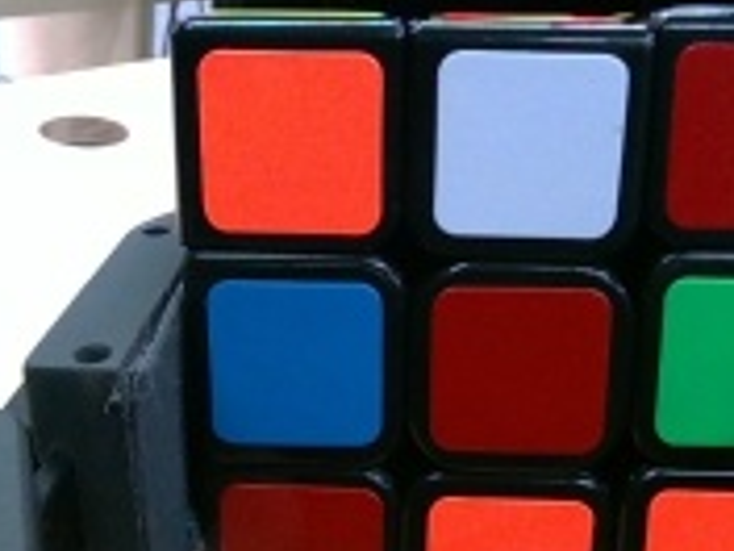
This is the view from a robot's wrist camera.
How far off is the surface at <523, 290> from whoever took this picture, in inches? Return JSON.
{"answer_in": 3.3}
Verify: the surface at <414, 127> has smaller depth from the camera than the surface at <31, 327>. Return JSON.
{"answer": true}
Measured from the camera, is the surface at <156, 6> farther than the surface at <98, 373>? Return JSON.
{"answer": true}
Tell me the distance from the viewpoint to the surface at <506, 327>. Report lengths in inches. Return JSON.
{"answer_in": 3.3}
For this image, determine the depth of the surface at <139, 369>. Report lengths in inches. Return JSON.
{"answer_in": 3.0}
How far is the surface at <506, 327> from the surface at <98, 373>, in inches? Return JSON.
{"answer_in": 1.4}
